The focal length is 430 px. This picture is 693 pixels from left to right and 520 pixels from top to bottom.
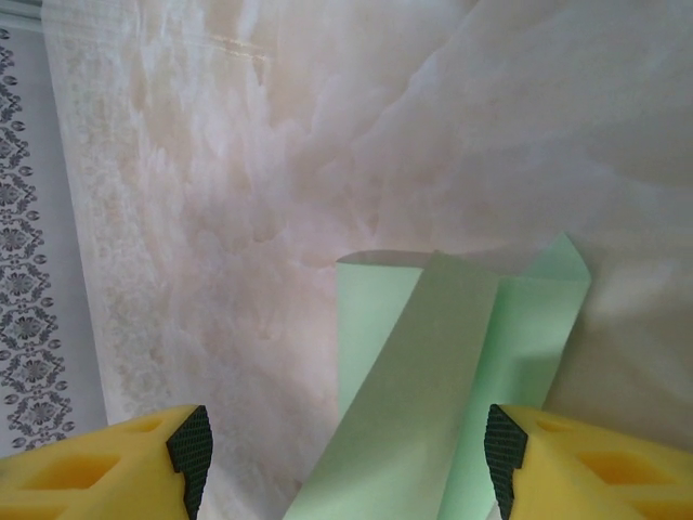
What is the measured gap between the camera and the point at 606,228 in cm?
8.1

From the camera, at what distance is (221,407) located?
24.7cm

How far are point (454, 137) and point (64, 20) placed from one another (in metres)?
0.504

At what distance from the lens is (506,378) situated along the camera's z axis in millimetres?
96

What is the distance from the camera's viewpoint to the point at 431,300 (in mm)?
100

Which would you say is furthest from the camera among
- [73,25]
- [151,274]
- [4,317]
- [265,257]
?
[4,317]

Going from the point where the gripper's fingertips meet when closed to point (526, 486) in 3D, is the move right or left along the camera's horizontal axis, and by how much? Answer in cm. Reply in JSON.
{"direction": "right", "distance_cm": 3.1}

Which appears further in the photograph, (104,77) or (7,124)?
(7,124)

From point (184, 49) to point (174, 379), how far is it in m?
0.221

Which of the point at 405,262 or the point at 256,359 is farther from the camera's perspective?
the point at 256,359

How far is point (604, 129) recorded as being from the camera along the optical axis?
0.079 meters

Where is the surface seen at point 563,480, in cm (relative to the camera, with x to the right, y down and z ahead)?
(3.2, 3.2, 6.2)

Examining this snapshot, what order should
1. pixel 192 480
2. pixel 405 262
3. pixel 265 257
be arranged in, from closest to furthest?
pixel 192 480 → pixel 405 262 → pixel 265 257

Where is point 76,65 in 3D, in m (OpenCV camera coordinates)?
(-0.267, -0.197, 0.417)

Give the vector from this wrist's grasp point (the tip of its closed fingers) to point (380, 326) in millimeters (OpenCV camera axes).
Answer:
(10, -16, 38)

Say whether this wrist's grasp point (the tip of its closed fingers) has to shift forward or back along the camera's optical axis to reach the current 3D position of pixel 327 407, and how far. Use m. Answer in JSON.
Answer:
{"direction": "forward", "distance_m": 0.070}

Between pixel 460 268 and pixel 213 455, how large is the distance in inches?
9.24

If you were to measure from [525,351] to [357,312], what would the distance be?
0.059m

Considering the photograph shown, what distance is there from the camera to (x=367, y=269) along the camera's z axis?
0.436ft

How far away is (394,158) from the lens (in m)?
0.119

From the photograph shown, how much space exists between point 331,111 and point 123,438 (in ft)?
0.351

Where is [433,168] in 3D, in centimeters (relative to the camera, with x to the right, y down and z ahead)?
(2.2, -2.5, 11.0)

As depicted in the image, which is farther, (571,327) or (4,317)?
(4,317)

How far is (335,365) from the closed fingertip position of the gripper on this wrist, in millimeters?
62

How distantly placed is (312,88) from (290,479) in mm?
167

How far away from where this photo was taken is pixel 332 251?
14.7 centimetres

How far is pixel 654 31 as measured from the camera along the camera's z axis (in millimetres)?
71
